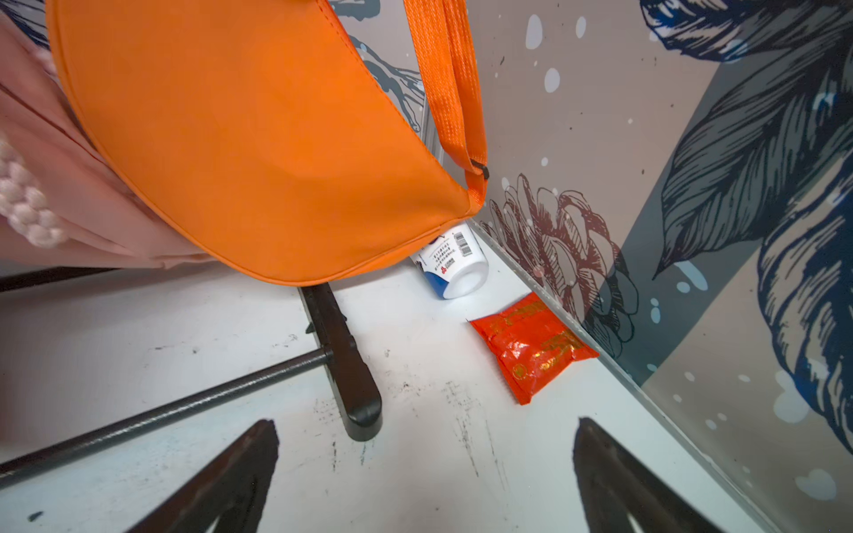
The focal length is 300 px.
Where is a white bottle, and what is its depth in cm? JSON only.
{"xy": [451, 261], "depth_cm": 30.0}
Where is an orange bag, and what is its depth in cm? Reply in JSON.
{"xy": [235, 112], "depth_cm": 17.3}
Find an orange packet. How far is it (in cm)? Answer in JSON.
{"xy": [534, 347], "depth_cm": 27.1}
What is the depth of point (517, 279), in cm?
37.7
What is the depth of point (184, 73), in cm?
15.7
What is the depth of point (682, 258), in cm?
26.4
